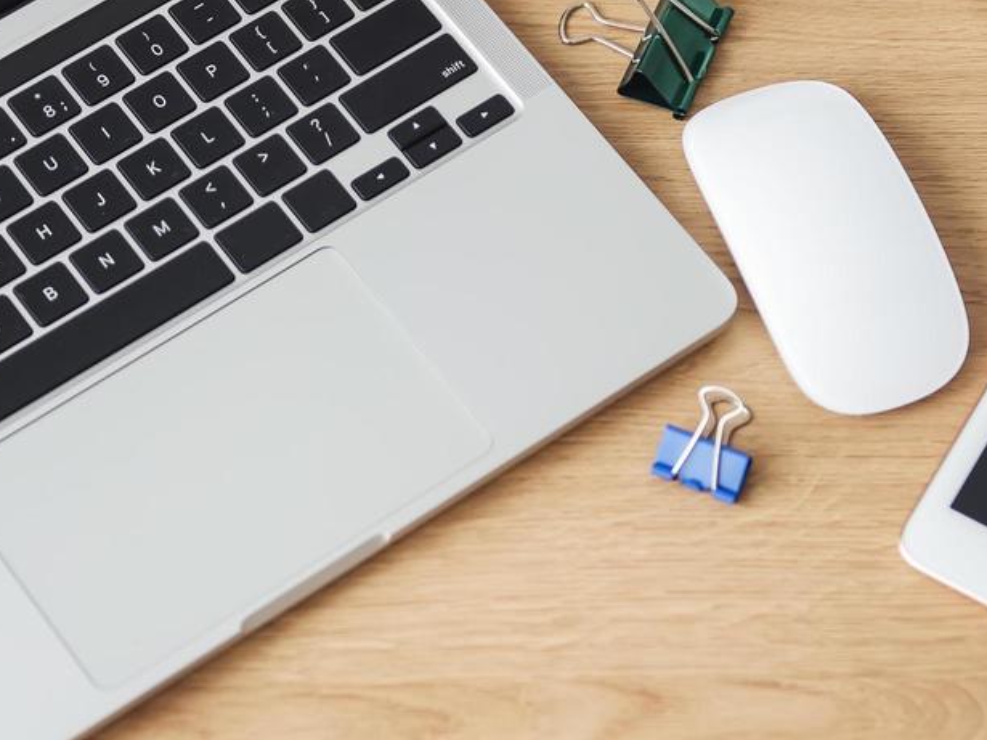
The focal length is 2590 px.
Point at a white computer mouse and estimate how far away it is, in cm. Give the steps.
Position in the image: (833, 243)
Edges: (747, 95), (918, 398)
Span in pixels = √((918 − 747)² + (398 − 95)²) = 348 px
Actual span ≈ 10.5 cm
Depth = focal length × actual span / span in pixels = 2590 × 10.5 / 348 = 78.1 cm
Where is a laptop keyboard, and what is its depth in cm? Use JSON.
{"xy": [7, 238], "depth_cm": 78.9}
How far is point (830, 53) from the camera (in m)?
0.834
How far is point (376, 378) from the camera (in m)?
0.777
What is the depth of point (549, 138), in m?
0.806
